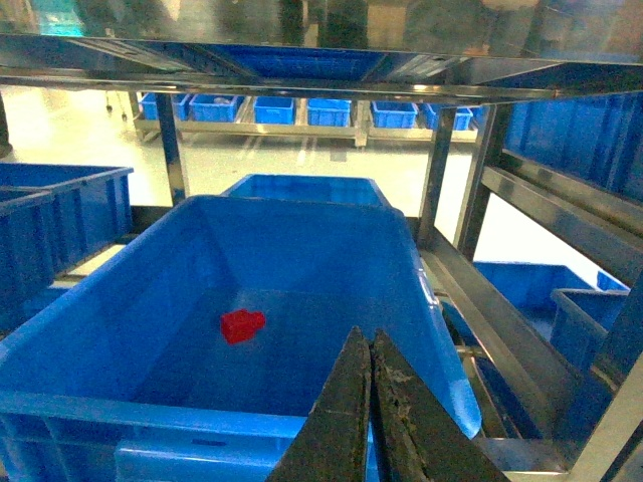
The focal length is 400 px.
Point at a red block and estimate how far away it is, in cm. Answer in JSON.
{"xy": [242, 324], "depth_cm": 56.1}
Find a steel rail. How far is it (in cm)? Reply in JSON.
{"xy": [522, 201], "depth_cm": 81.9}
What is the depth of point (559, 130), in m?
0.781
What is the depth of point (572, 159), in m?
0.735
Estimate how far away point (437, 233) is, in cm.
100.3
